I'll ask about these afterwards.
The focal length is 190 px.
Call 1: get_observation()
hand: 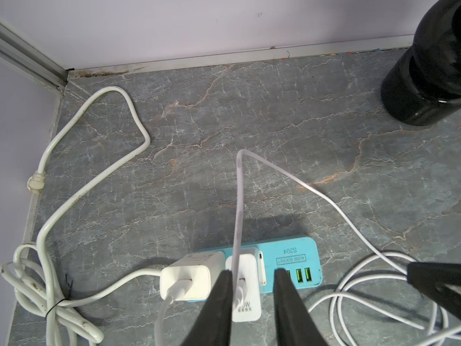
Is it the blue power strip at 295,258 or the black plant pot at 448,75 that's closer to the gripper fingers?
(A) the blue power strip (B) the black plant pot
(A)
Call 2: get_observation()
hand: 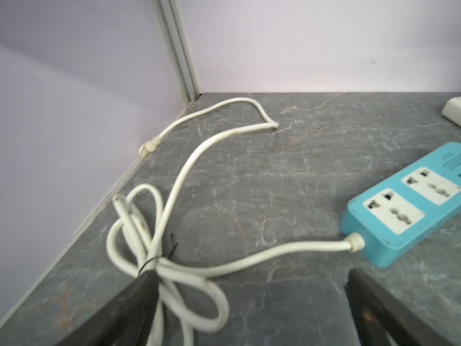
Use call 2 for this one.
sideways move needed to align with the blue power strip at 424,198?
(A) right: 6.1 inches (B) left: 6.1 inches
(A)
